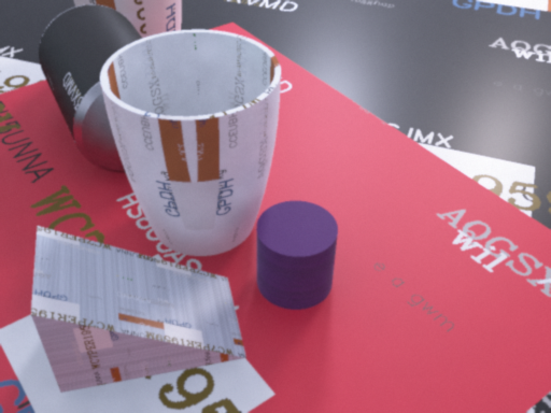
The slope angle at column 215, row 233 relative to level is 77°.
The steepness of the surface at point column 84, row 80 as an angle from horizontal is 36°.
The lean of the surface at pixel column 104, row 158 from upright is 1°.
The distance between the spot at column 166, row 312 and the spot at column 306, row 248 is 3 inches.
